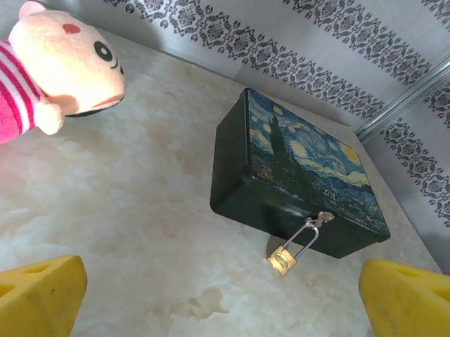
**Question:** Sliding the plush at <56, 70> straight sideways out of the frame, which way is the shorter trip, left or right?
**Answer:** Left

**Question:** From the camera's view, which of right or left makes the statement 'the tiny brass padlock at <283, 260> lies to the ___ of the plush at <56, 70>' untrue?
**Answer:** Left

**Question:** In a top-to-bottom list of what's in the photo, would the tiny brass padlock at <283, 260> be placed ahead of the plush at <56, 70>?
**Answer:** No

